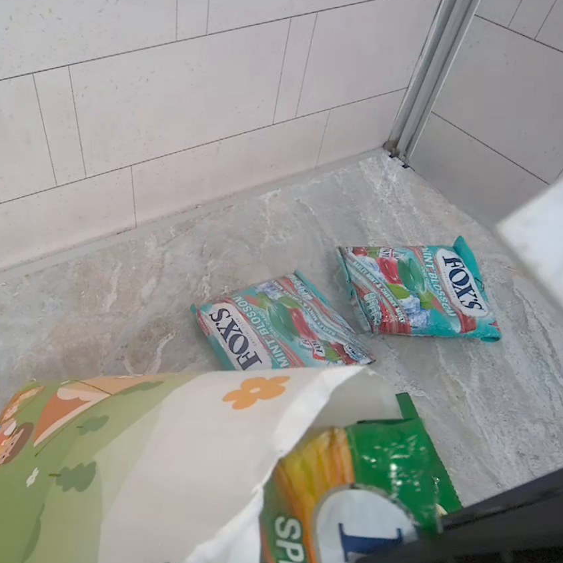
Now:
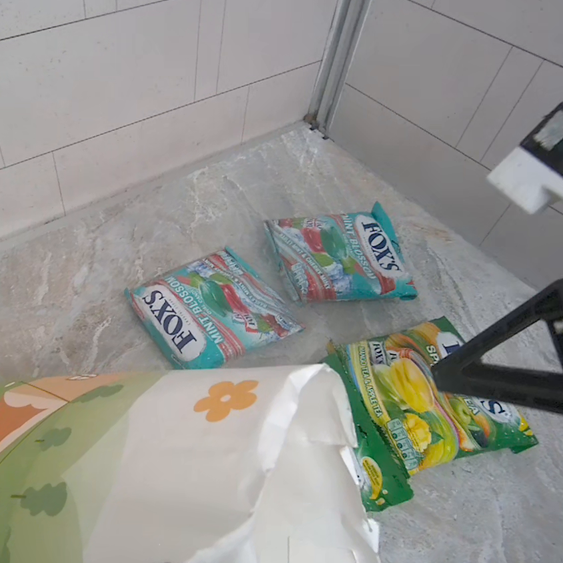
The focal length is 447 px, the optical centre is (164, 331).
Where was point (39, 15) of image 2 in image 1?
[133, 37]
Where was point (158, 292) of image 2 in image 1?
[225, 310]
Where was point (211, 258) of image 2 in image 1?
[280, 281]
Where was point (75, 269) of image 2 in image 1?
[143, 281]
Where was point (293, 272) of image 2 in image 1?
[366, 302]
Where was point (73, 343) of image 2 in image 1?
[137, 353]
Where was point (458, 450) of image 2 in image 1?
hidden
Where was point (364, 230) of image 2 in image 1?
[445, 264]
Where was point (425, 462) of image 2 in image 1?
hidden
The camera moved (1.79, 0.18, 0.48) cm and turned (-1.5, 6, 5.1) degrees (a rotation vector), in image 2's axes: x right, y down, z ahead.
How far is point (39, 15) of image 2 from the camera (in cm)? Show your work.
Same point in image 1: (133, 37)
Lens distortion: small, but non-square pixels can throw off triangulation
Depth ≈ 44.6 cm
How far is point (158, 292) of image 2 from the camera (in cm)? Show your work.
Same point in image 1: (225, 310)
Lens distortion: small
Without the rotation = (225, 310) rotated by (1.5, -6, -5.1) degrees = (175, 295)
Disparity in x = 175 - 158 = 17 px
Pixels from centre = 175 - 164 = 11 px
Depth = (focal length × move right - pixels from centre × move ahead) / disparity = (447 × 1.79 - 11 × 0.48) / 17 = (800.13 - 5.28) / 17 = 794.85 / 17 = 46.8 cm
